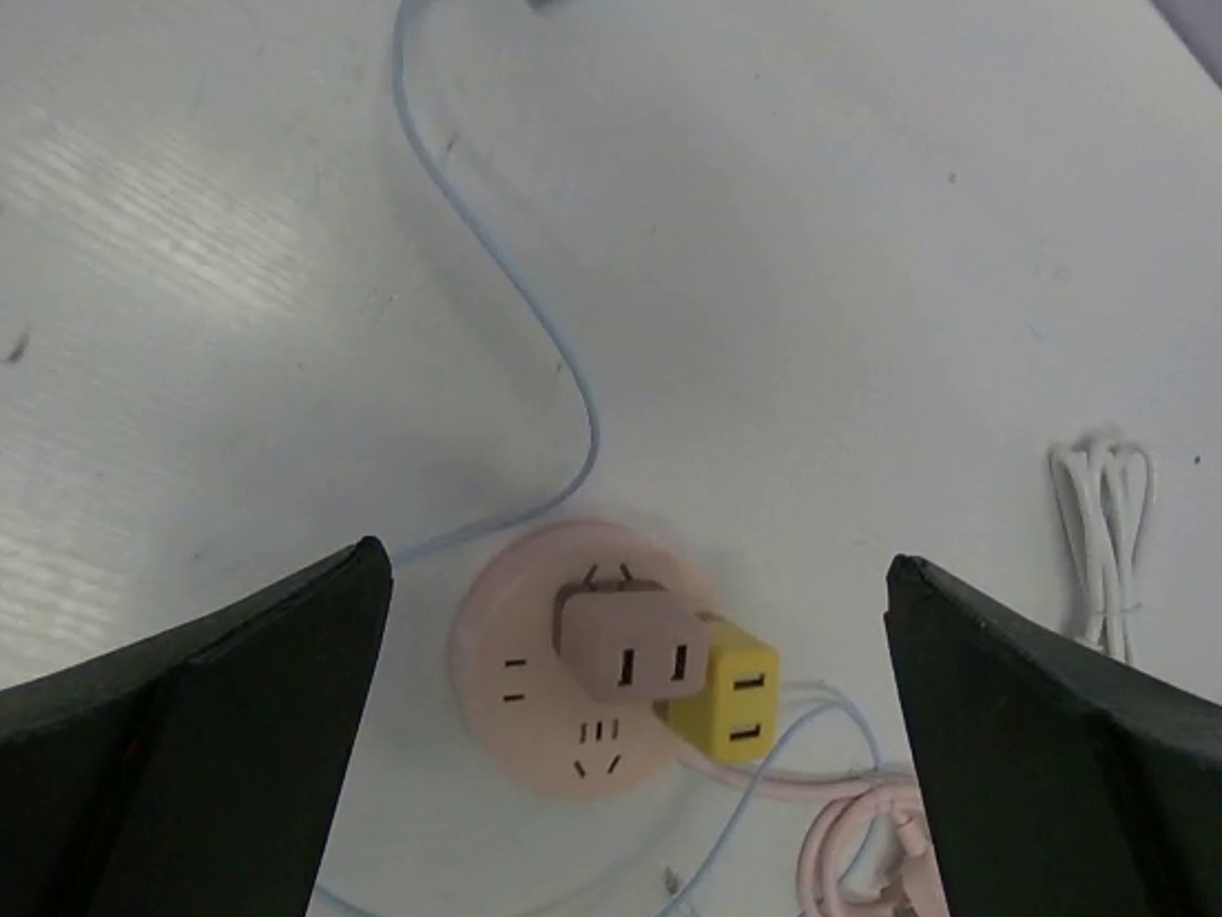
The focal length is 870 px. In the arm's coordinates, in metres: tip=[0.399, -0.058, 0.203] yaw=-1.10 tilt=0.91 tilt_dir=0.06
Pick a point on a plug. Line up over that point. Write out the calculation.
Plug: at (632, 639)
Going straight down, the gripper lands at: (422, 481)
Offset right in the image ≈ 0.049 m
Offset up in the image ≈ -0.044 m
Image right, in the arm's axes = (cos(yaw), sin(yaw)) = (cos(-1.10), sin(-1.10)) = (0.454, -0.891)
Image up, in the arm's axes = (-sin(yaw), cos(yaw)) = (0.891, 0.454)
Move = offset right * image right + offset up * image up = 0.049 * (0.454, -0.891) + (-0.044) * (0.891, 0.454) = (-0.017, -0.064) m
Target = tip + move = (0.399, -0.058) + (-0.017, -0.064) = (0.382, -0.122) m
Length of the move = sqrt((-0.017)^2 + (-0.064)^2) = 0.066 m
Lined up before moving (within 0.02 m)? 0.066 >= 0.02, so no
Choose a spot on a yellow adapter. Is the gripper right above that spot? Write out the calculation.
Yellow adapter: at (725, 720)
Going straight down, the gripper lands at: (422, 481)
Offset right in the image ≈ 0.084 m
Offset up in the image ≈ -0.077 m
Image right, in the arm's axes = (cos(yaw), sin(yaw)) = (cos(-1.10), sin(-1.10)) = (0.454, -0.891)
Image up, in the arm's axes = (-sin(yaw), cos(yaw)) = (0.891, 0.454)
Move = offset right * image right + offset up * image up = 0.084 * (0.454, -0.891) + (-0.077) * (0.891, 0.454) = (-0.030, -0.110) m
Target = tip + move = (0.399, -0.058) + (-0.030, -0.110) = (0.369, -0.168) m
Length of the move = sqrt((-0.030)^2 + (-0.110)^2) = 0.114 m
Lined up (within 0.02 m)? 0.114 >= 0.02, so no
